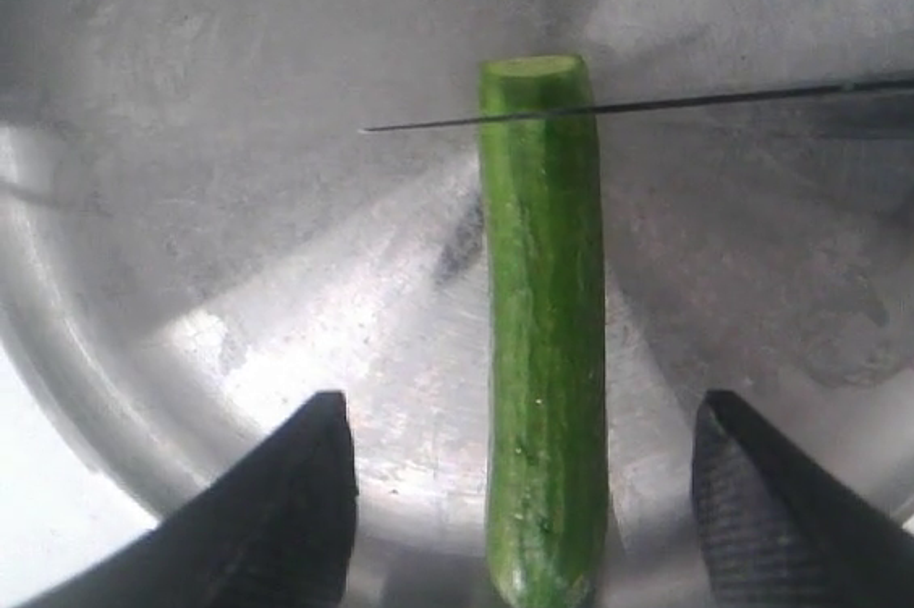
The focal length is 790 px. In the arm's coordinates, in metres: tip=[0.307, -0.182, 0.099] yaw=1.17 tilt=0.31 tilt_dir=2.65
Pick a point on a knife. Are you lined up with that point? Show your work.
Knife: pixel (680, 99)
Spot straight below the gripper: (515, 372)
Error right in the image ≈ 0.040 m
Error up in the image ≈ 0.062 m
Image right, in the arm's axes = (cos(yaw), sin(yaw)) = (cos(1.17), sin(1.17)) = (0.390, 0.921)
Image up, in the arm's axes = (-sin(yaw), cos(yaw)) = (-0.921, 0.390)
Move = error right × image right + error up × image up = 0.040 × (0.390, 0.921) + 0.062 × (-0.921, 0.390) = (-0.042, 0.061) m
Target = tip + move = (0.307, -0.182) + (-0.042, 0.061) = (0.265, -0.121) m
Distance to move = √((-0.042)² + 0.061²) = 0.074 m
Lined up (within 0.02 m)? 0.074 ≥ 0.02, so no
